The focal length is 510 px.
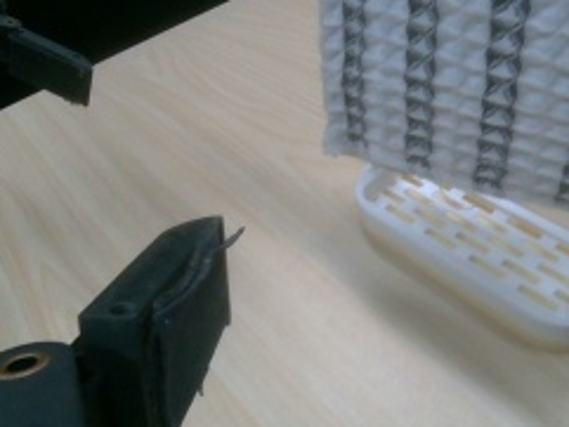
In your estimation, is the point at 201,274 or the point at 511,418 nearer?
the point at 201,274

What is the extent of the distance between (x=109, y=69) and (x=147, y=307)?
0.520 meters

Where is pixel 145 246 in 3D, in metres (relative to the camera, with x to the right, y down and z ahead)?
(-0.090, 0.022, 0.352)

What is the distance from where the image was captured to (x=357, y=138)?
246mm

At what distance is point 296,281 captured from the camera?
30.3 cm

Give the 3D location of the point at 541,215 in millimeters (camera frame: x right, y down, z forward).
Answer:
(155, 1, 291)

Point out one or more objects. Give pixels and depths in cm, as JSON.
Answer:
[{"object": "cloth", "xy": [508, 60], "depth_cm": 17.3}]

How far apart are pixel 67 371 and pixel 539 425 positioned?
0.218 metres

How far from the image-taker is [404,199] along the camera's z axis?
0.313 meters

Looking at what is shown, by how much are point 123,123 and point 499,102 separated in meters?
0.357

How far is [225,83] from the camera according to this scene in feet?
1.566

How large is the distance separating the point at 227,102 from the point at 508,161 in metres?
0.300

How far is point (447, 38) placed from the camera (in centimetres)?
18.5

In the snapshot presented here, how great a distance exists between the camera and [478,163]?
212 mm

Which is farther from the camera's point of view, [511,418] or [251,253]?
[251,253]

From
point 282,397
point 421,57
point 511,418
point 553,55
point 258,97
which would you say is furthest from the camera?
point 258,97

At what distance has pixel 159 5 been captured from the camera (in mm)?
1252

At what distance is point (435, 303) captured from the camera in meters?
0.270
